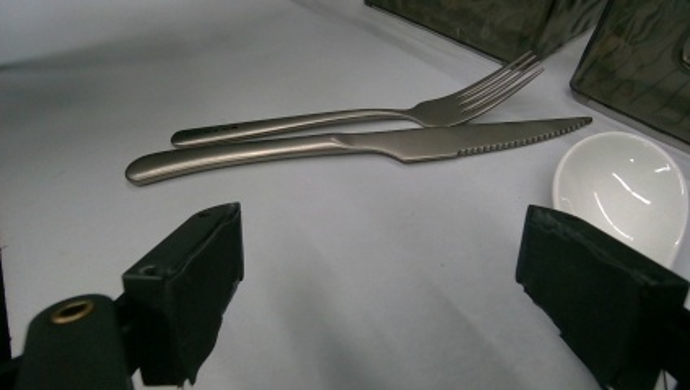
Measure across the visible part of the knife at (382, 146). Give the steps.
Real span ≈ 21.7 cm
Opposite edges: (127, 167), (568, 132)
Span in the image = √((568 - 127)² + (167 - 132)²) = 442 px
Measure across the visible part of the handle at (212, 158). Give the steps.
Real span ≈ 11.1 cm
Opposite edges: (125, 172), (344, 139)
Span in the image = √((344 - 125)² + (172 - 139)²) = 221 px
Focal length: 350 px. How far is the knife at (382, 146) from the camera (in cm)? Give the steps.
Distance from the camera = focal length · real span / span in the image = 350 · 21.7 / 442 = 17.2 cm
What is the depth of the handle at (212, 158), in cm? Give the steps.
Distance from the camera = focal length · real span / span in the image = 350 · 11.1 / 221 = 17.6 cm
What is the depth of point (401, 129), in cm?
18.1
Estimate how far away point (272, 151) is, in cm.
17.5
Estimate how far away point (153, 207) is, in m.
0.165
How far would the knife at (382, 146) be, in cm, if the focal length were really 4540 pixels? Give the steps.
Distance from the camera = focal length · real span / span in the image = 4540 · 21.7 / 442 = 222.9 cm
